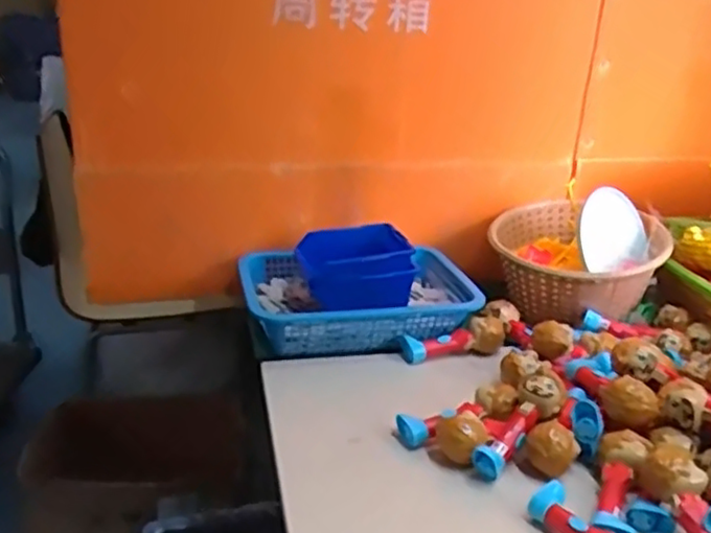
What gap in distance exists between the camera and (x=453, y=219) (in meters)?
1.072

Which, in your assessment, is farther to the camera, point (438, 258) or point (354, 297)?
point (438, 258)

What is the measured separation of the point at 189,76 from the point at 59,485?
746mm

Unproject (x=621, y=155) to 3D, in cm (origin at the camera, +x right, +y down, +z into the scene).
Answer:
(40.3, -16.9, 106.4)

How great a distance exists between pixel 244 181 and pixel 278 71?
154mm

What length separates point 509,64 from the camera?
992 mm

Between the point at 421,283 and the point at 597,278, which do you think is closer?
the point at 597,278

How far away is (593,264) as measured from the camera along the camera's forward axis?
89.2 centimetres

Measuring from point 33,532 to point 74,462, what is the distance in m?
0.136

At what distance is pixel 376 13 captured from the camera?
0.914 m

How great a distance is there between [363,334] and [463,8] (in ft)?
1.502

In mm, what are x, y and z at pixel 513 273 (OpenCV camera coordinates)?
(213, 9, 943)

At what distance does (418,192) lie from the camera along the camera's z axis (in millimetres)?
1047

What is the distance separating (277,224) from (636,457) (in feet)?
1.861

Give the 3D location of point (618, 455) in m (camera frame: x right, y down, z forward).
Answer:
(0.234, 0.168, 0.624)

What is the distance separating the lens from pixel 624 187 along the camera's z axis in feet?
3.451

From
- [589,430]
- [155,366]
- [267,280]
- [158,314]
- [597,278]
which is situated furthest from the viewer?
[155,366]

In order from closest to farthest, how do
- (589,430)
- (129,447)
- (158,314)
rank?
(589,430) → (129,447) → (158,314)

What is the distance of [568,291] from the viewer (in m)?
0.880

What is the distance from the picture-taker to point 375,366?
0.826 metres

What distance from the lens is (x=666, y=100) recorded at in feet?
3.430

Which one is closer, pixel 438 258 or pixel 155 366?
pixel 438 258

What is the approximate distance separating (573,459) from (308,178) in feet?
1.710
